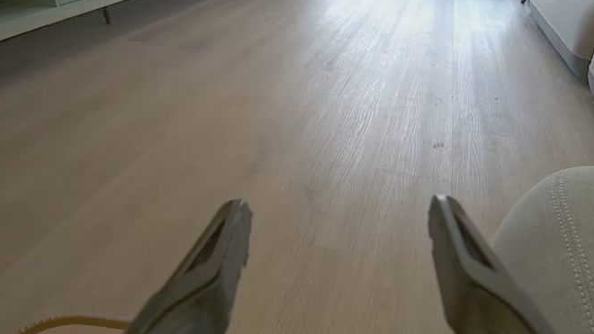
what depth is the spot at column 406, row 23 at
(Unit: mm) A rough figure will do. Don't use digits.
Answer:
Two thousand one hundred forty millimetres.
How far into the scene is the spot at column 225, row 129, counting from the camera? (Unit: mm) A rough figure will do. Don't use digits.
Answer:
One thousand two hundred five millimetres.
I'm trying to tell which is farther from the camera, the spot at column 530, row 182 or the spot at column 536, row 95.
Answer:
The spot at column 536, row 95.
